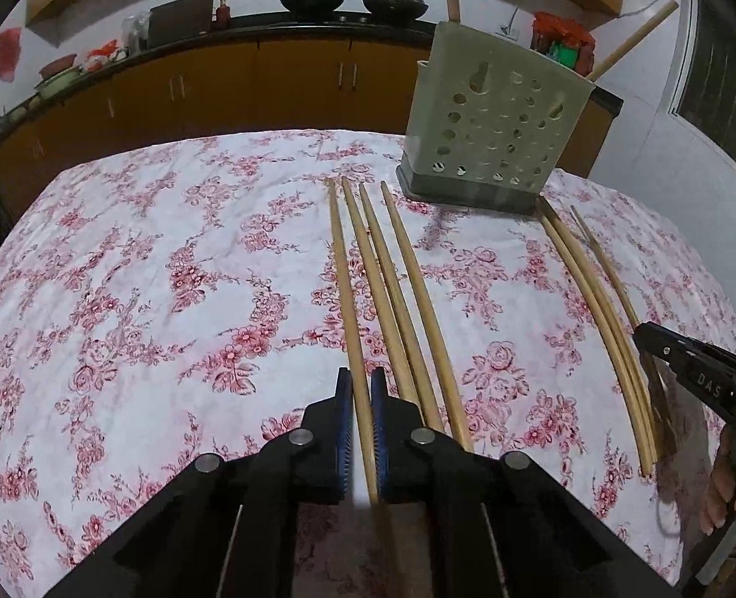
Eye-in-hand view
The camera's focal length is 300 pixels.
How far away from the viewer does the spot at pixel (314,524) sit? Answer in cm. No need to be exact. Tell me briefly.
=> Approximately 9 centimetres.
Depth to the spot at pixel (204,78), please. Answer in cm. No need to be exact. Tell me briefly.
=> Approximately 91 centimetres.
Which is at a greater distance from the camera, the floral tablecloth @ (140,277) or the spot at pixel (128,219)? Tell me briefly.
=> That's the spot at pixel (128,219).
Which of the two, the spot at pixel (416,175) or the perforated utensil holder @ (491,134), is further from the camera? Tell me briefly.
=> The spot at pixel (416,175) is further away.
Determine whether the spot at pixel (479,419) is located at a distance greater than 30 centimetres from the camera.
=> nope
Work out how far the spot at pixel (475,275) is from the camera's viewpoint. Answer in cm. No need to be exact. Tell me briefly.
=> Close to 19 centimetres.
